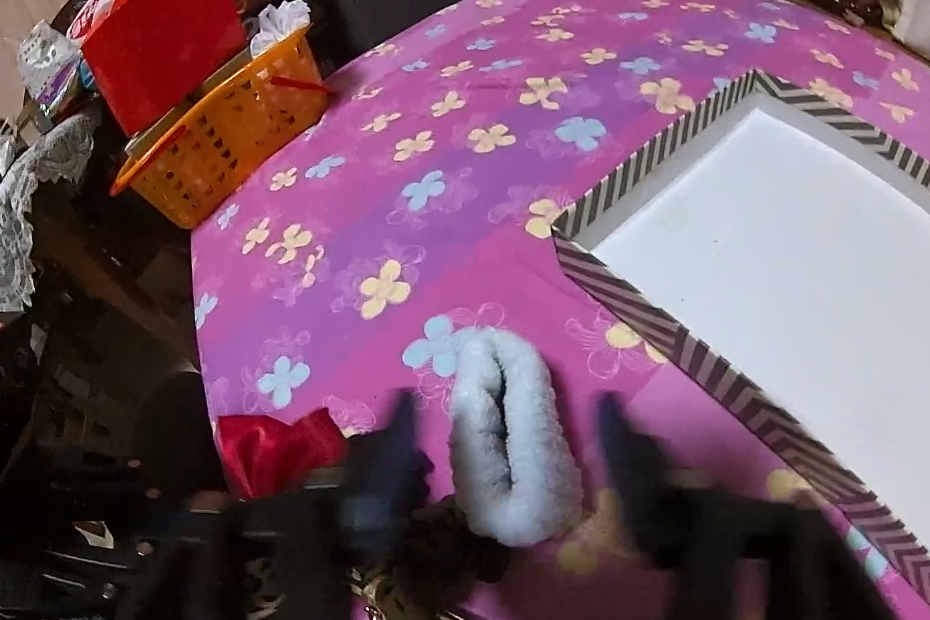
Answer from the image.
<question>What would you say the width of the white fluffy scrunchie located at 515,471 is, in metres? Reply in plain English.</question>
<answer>The real width of the white fluffy scrunchie located at 515,471 is roughly 0.040m.</answer>
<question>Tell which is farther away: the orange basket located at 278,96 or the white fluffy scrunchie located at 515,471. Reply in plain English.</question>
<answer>Of the orange basket located at 278,96 and the white fluffy scrunchie located at 515,471, the more distant from the viewpoint is the orange basket.</answer>
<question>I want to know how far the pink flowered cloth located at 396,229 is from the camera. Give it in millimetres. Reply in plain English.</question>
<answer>The pink flowered cloth located at 396,229 appears at a camera distance of 279mm.</answer>
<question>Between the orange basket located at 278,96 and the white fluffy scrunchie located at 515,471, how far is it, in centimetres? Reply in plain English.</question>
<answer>Straight-line distance, the white fluffy scrunchie located at 515,471 to the orange basket located at 278,96: 47.6cm.</answer>
